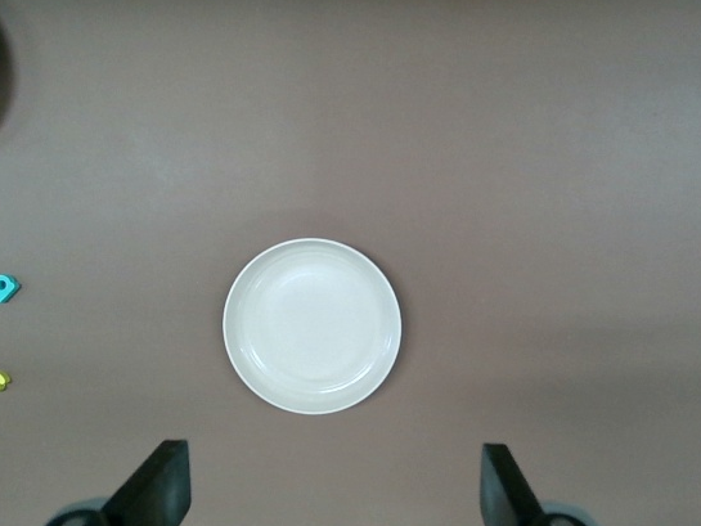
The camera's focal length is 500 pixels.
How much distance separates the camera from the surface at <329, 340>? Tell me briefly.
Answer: Roughly 573 millimetres from the viewpoint.
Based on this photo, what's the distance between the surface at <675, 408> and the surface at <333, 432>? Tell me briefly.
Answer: Best guess: 400 millimetres.
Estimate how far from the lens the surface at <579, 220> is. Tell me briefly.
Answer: 546 millimetres or so.
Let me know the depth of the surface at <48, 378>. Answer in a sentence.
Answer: The camera is 606 millimetres from the surface at <48, 378>.
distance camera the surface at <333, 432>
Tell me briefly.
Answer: Estimated at 586 millimetres.
